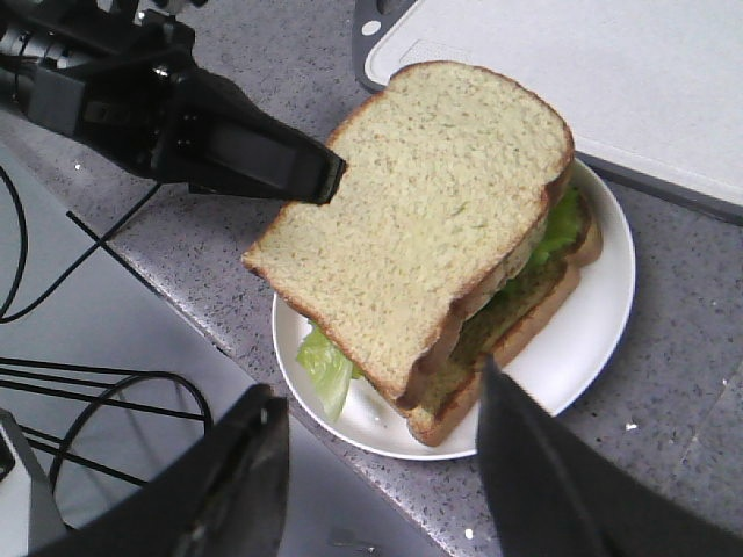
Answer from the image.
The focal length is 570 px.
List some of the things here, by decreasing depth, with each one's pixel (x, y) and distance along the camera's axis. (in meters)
- white cutting board: [650, 92]; 0.314 m
- white plate: [563, 359]; 0.254 m

